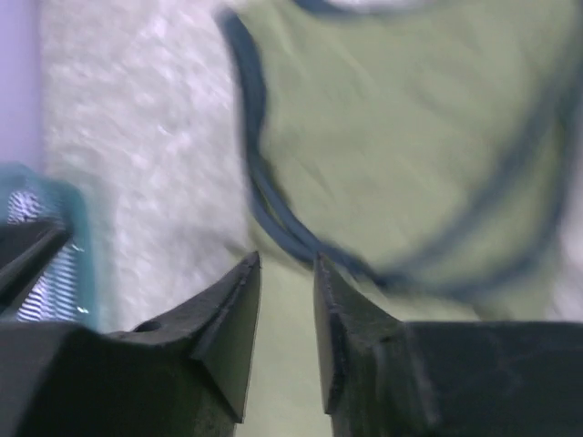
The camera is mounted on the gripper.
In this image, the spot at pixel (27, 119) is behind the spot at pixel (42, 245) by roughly 345 mm.
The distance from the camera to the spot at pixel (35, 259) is 268 mm.
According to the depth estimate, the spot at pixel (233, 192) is 365 mm from the camera.
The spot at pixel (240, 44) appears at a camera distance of 344 mm.
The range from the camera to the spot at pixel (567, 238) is 216 mm.
